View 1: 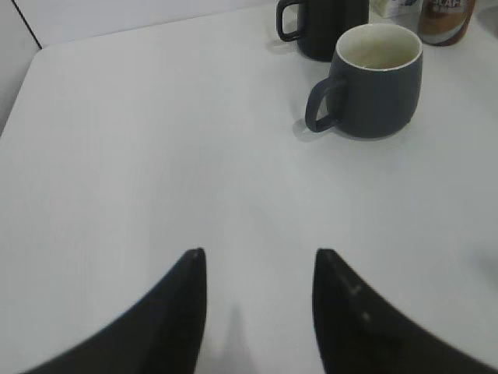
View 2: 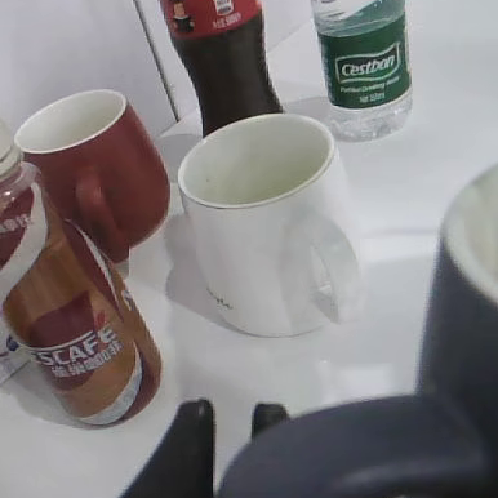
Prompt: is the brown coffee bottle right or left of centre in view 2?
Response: left

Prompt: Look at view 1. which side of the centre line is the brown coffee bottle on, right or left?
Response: right

